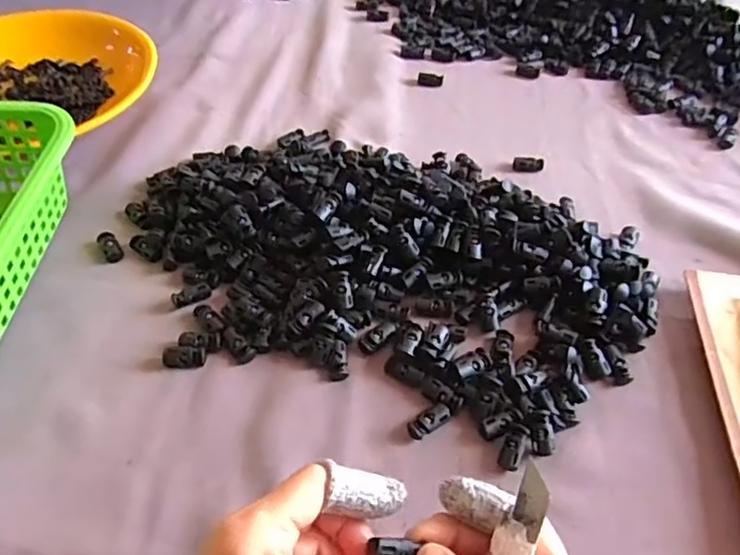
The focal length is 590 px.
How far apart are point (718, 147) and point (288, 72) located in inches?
17.29

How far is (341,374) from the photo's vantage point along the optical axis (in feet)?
1.283

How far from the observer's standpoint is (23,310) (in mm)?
423

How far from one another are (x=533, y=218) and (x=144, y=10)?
0.558 meters

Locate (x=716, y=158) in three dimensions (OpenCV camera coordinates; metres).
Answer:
(0.328, -0.113, 0.560)

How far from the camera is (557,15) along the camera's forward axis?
682mm

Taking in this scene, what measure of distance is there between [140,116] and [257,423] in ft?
1.137

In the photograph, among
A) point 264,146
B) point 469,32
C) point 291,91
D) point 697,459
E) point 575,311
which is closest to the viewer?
point 697,459

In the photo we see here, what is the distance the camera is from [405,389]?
393mm

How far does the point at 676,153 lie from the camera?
566 mm

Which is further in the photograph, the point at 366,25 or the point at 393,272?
the point at 366,25

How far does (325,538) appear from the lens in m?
0.272

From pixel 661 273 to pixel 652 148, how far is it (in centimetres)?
16.6

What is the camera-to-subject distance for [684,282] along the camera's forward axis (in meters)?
0.447

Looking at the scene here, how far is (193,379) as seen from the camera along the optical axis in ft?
1.291

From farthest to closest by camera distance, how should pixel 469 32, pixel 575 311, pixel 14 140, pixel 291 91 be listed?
pixel 469 32 > pixel 291 91 > pixel 14 140 > pixel 575 311

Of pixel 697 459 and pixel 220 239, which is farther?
pixel 220 239

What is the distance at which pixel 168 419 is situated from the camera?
373 millimetres

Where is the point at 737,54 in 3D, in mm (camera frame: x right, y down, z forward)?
(390, -237, 627)

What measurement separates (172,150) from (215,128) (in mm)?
50

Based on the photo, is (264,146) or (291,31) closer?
(264,146)

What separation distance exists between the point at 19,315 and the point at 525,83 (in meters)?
0.524

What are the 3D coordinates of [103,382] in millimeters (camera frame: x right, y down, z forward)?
(-176, 69, 391)
